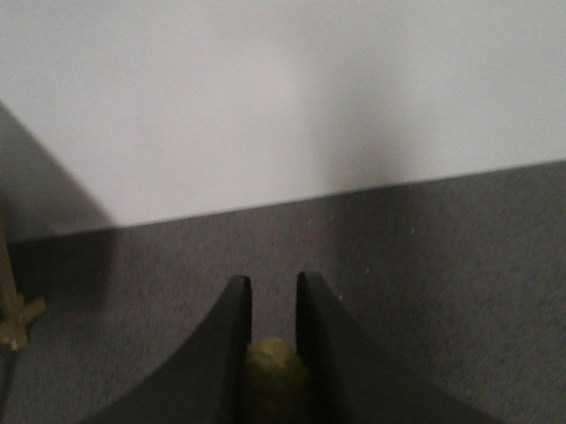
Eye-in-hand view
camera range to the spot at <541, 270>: 16 in
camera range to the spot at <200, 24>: 14 in
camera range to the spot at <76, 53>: 15 in
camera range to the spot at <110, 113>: 17 in
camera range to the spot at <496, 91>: 16 in
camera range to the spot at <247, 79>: 16 in
